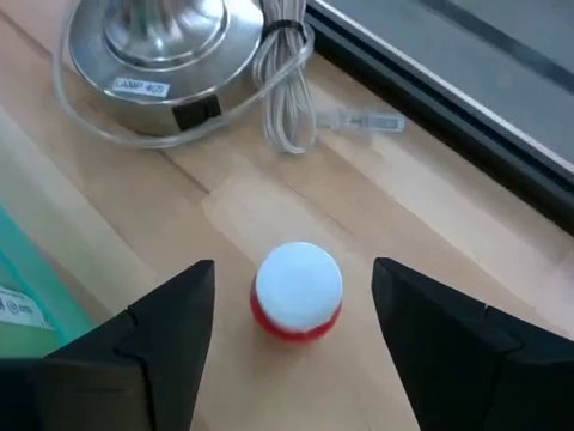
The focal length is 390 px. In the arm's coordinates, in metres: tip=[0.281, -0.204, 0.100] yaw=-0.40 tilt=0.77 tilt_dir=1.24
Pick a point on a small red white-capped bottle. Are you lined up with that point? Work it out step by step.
Small red white-capped bottle: pixel (295, 299)
Where the gripper would land if lowered vertically: (302, 286)
Gap right in the picture ≈ -0.002 m
Gap up in the picture ≈ -0.004 m
Picture right, in the arm's axes = (cos(yaw), sin(yaw)) = (cos(-0.40), sin(-0.40)) = (0.921, -0.389)
Picture up, in the arm's axes = (-sin(yaw), cos(yaw)) = (0.389, 0.921)
Move = gap right * picture right + gap up * picture up = -0.002 * (0.921, -0.389) + (-0.004) * (0.389, 0.921) = (-0.003, -0.003) m
Goal = tip + move = (0.281, -0.204) + (-0.003, -0.003) = (0.278, -0.207) m
Distance to move = sqrt((-0.003)^2 + (-0.003)^2) = 0.004 m
Lined up (within 0.02 m)? 0.004 < 0.02, so yes
